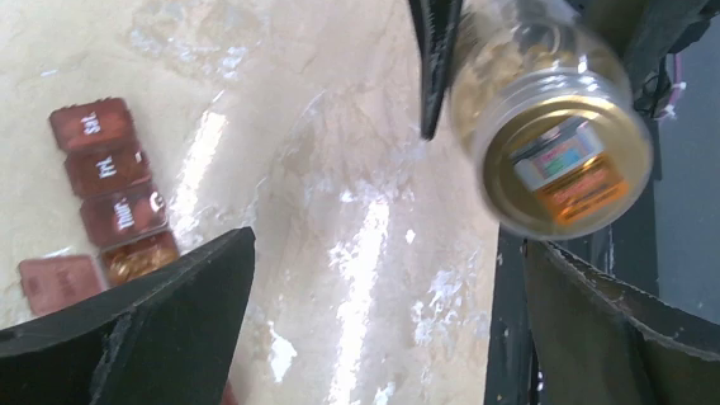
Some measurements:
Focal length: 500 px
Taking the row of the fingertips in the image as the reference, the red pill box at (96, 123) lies above it.
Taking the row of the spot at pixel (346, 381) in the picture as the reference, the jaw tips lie above it.
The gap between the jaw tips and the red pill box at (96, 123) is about 0.224 m.
